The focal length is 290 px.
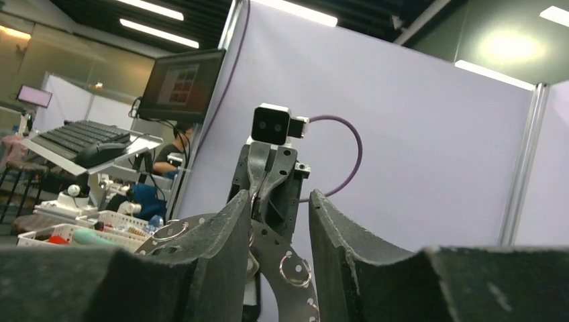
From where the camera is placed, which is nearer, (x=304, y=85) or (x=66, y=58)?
(x=304, y=85)

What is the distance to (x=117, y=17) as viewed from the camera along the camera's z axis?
4015mm

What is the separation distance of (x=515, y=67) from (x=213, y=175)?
179.5cm

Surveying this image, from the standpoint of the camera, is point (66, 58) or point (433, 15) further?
point (66, 58)

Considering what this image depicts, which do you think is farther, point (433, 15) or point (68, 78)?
point (68, 78)

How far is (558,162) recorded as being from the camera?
34.58 inches

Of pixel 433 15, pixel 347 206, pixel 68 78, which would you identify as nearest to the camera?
pixel 347 206

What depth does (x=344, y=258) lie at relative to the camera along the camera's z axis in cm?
6.7

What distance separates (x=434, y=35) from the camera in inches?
92.73

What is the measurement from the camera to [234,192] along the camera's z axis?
302 mm

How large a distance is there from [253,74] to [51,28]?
4901 millimetres

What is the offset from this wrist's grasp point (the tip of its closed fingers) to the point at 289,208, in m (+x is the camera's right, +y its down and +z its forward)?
(0.008, 0.030, 0.141)

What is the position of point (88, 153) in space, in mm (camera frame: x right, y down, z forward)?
(-419, -19, 619)

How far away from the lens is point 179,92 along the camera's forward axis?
80.3cm

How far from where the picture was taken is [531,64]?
1.55m

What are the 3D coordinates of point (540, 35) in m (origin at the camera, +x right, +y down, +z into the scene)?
(1.380, -0.680, 1.545)

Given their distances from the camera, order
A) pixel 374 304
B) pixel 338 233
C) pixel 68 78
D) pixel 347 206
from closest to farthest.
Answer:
pixel 374 304
pixel 338 233
pixel 347 206
pixel 68 78

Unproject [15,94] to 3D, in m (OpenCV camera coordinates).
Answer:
(-3.606, -0.903, 3.873)

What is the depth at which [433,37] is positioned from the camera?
235.6cm

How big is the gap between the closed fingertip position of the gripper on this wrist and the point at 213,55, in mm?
720

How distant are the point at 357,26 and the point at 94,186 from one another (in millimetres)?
2699

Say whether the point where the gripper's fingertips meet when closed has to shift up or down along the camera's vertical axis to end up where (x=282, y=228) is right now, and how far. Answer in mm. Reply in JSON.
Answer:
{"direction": "down", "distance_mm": 46}

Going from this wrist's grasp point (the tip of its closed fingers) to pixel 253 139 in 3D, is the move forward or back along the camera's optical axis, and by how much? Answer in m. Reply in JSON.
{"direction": "forward", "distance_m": 0.187}

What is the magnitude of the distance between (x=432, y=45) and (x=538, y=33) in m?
0.84

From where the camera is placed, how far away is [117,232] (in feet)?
3.13

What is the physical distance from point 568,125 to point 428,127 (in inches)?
16.25

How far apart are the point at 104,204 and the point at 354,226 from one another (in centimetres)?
139.5
